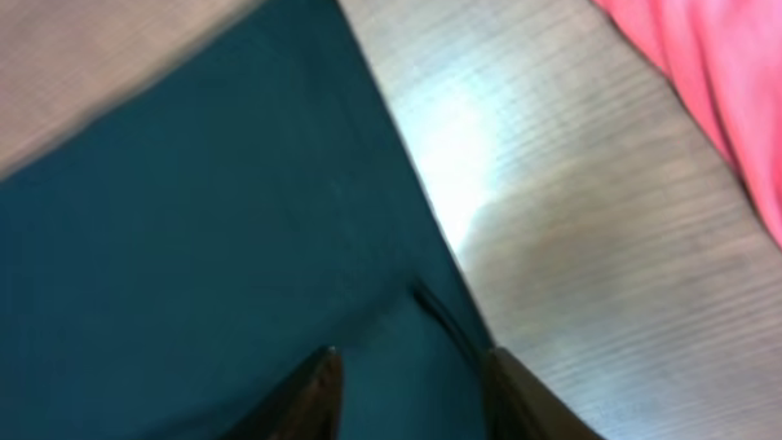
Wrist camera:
wrist-cam end effector alignment to the coral-red garment near (730, 35) - 13 cm right / 7 cm up
the black fabric near (222, 242) left/right from fingers - 11 cm left
depth of the black fabric near (222, 242) - 24 cm
the coral-red garment near (730, 35) forward offset from fingertips along the gripper's pointing direction - 11 cm
